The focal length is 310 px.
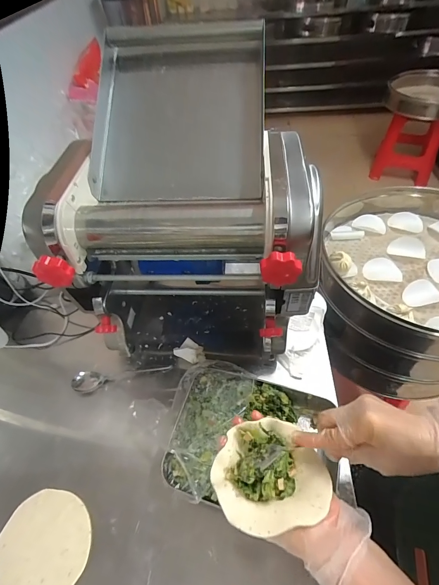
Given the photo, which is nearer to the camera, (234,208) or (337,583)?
(337,583)

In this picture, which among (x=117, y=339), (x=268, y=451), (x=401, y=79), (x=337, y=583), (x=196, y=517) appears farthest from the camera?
(x=401, y=79)

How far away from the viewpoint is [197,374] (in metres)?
0.558

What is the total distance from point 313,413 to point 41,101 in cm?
121.2

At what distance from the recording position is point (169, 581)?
16.57 inches

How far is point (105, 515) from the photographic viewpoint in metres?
0.474

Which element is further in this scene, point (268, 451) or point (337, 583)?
point (268, 451)

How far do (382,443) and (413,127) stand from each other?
7.942 feet

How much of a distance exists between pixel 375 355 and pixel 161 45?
78.5 cm

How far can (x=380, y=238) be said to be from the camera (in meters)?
0.919

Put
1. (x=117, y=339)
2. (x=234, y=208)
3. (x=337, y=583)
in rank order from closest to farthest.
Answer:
(x=337, y=583)
(x=234, y=208)
(x=117, y=339)

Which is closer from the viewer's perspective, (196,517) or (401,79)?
(196,517)

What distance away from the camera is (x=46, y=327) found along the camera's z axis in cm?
85.4

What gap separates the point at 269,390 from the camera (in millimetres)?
535

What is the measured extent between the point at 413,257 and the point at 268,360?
55.0 centimetres

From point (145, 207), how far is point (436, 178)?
2359 mm

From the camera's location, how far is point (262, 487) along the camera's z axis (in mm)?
313

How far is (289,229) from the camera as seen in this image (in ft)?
1.178

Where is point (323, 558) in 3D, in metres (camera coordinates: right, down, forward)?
(0.094, 0.239, 0.281)

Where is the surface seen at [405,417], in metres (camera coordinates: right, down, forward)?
(0.190, 0.127, 0.320)

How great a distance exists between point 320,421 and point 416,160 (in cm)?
232.1

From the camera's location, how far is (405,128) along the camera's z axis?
80.08 inches

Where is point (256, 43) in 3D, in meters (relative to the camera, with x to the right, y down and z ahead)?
(0.058, -0.393, 0.494)
